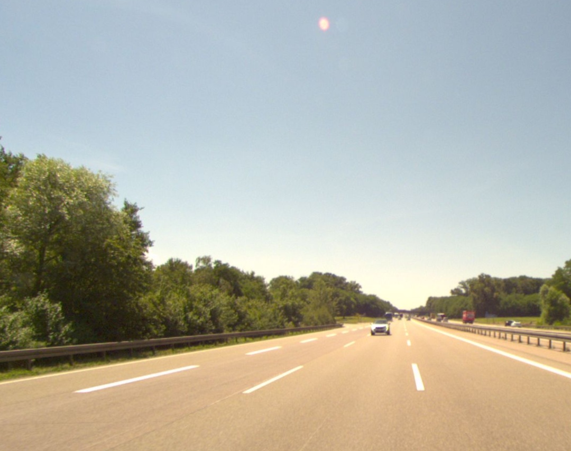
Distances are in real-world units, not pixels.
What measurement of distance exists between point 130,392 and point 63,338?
10054 millimetres

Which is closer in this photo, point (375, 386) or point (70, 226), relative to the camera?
point (375, 386)

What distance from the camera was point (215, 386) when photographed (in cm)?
1259

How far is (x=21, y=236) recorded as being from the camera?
87.3 feet

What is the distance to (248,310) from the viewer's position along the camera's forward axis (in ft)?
145

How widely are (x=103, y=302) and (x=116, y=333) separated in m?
1.60

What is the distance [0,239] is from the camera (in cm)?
2382

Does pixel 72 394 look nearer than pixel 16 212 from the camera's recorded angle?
Yes

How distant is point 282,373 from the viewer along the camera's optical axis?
15.0m

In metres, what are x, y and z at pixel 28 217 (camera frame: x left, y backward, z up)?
(10.18, -24.19, -0.04)

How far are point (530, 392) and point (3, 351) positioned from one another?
16984mm

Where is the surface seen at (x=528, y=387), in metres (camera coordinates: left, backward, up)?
(-5.51, -9.58, -3.58)

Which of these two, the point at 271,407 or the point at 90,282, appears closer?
the point at 271,407

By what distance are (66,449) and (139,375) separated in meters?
9.61

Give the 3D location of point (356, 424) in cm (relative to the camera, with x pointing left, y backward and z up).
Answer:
(-110, -710, -309)

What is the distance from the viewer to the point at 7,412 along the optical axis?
1049 cm

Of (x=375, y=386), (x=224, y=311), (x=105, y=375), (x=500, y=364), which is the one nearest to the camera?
(x=375, y=386)

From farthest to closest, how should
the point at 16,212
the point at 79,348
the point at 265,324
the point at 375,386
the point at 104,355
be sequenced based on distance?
the point at 265,324, the point at 16,212, the point at 104,355, the point at 79,348, the point at 375,386

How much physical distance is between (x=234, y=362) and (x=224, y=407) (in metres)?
10.7

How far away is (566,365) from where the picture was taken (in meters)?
13.5

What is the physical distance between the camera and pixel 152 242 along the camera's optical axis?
3671 cm

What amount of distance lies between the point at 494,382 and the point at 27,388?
479 inches

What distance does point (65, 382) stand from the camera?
50.0ft
